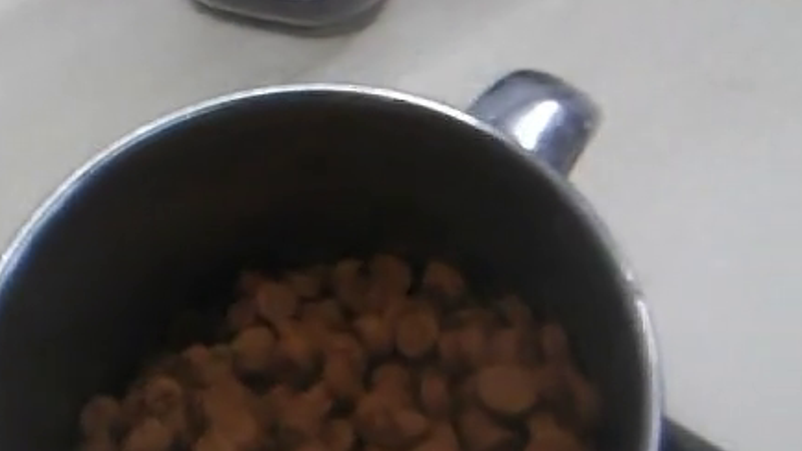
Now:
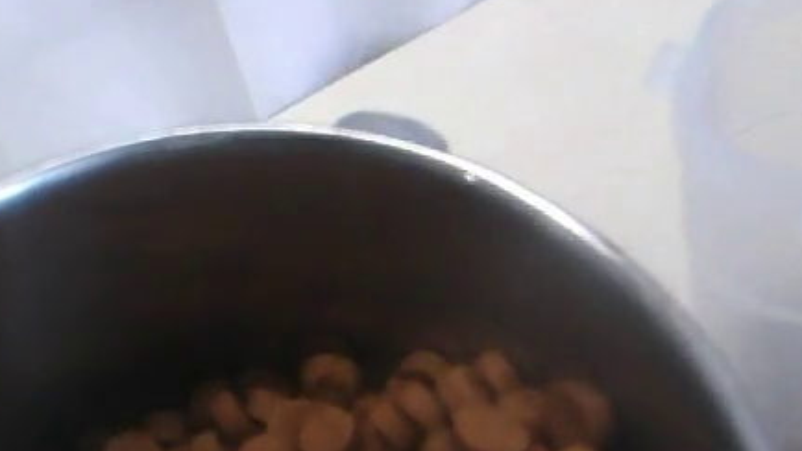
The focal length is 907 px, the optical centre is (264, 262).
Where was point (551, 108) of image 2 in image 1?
out of view
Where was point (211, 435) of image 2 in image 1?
on the gripper
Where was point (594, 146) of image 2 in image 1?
out of view
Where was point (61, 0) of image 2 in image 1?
out of view
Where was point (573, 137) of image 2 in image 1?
out of view
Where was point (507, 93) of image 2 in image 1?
out of view
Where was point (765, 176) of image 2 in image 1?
out of view
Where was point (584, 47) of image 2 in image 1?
out of view
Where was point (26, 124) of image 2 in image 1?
out of view
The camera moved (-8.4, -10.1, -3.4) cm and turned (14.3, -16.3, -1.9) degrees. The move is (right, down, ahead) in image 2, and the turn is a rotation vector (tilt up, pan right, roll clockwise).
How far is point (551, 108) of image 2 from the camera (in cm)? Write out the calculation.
Match in image 1: out of view, so can't triangulate
Estimated depth ≈ 45.8 cm
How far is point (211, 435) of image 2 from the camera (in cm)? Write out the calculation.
Match in image 1: it moves with the camera, so can't triangulate
Estimated depth ≈ 10.3 cm
